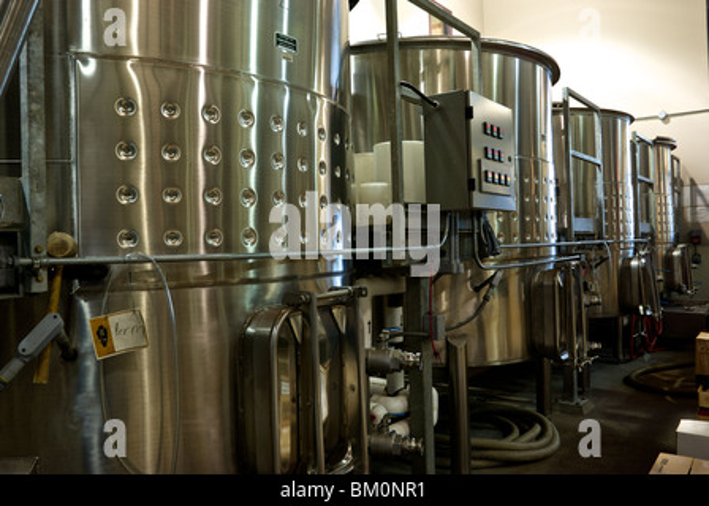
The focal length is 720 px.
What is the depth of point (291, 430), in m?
3.498
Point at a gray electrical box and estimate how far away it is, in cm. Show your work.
Pixel: (469, 154)
Edge pixels: (458, 92), (480, 209)
Size in the image = sqrt((480 - 458)^2 + (209 - 92)^2) = 119 px
Real size ≈ 75.0 cm
Distance = focal length * real size / size in the image = 720 * 75.0 / 119 = 453.8 cm
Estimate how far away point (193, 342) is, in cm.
332.4
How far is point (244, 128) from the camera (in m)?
3.432
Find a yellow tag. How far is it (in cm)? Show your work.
Pixel: (117, 334)
Edge pixels: (94, 342), (144, 324)
Size in the image = sqrt((144 - 94)^2 + (342 - 324)^2) = 53 px
Real size ≈ 23.7 cm
Distance = focal length * real size / size in the image = 720 * 23.7 / 53 = 322.0 cm
